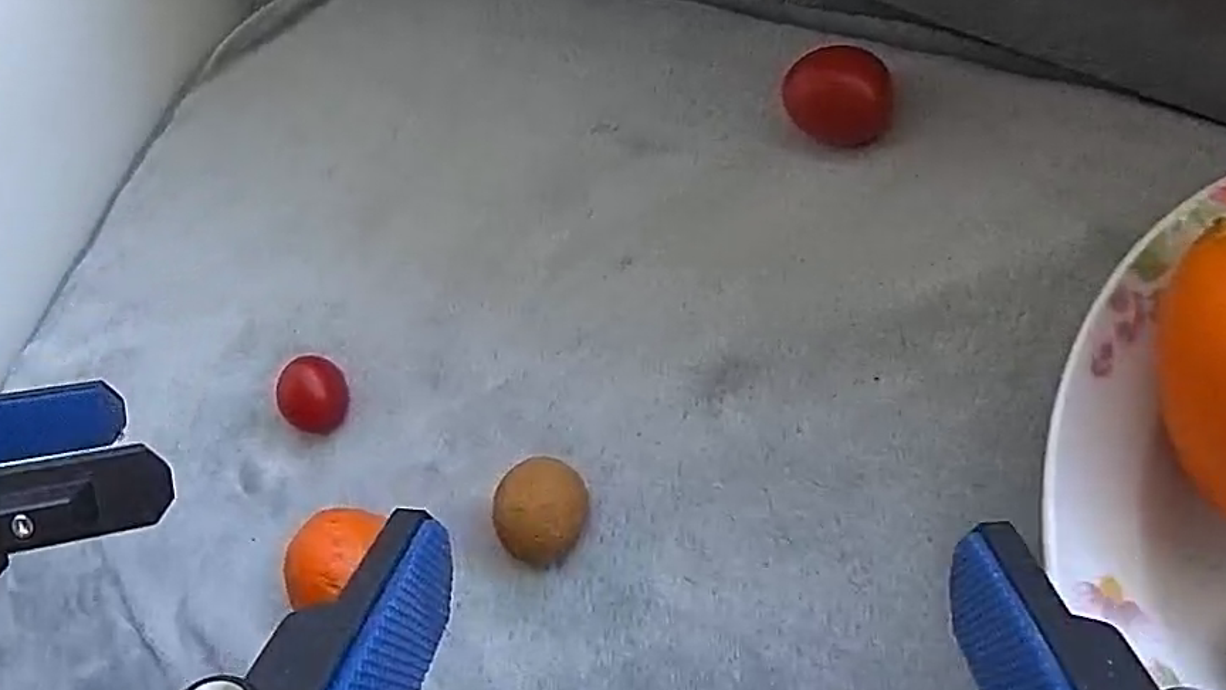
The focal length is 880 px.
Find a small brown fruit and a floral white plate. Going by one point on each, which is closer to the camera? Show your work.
Small brown fruit: pixel (539, 513), depth ≈ 21.1 cm
Floral white plate: pixel (1138, 551), depth ≈ 16.5 cm
Comparison: 16.5 < 21.1
Closer to the camera: floral white plate
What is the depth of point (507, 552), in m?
0.228
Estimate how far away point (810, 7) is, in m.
0.292
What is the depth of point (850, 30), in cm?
28.7
